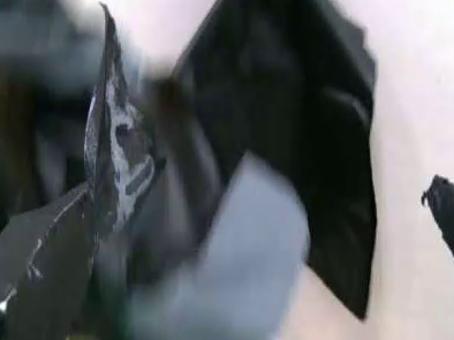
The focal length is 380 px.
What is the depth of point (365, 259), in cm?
46.5
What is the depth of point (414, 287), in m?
0.535
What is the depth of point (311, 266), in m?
0.561
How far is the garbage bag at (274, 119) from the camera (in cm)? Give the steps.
True size ≈ 21.8 cm
Edges: (213, 148), (374, 75)
Size in pixels = √((374 − 213)² + (148 − 75)²) = 177 px
Depth = focal length × true size / size in pixels = 380 × 21.8 / 177 = 46.8 cm
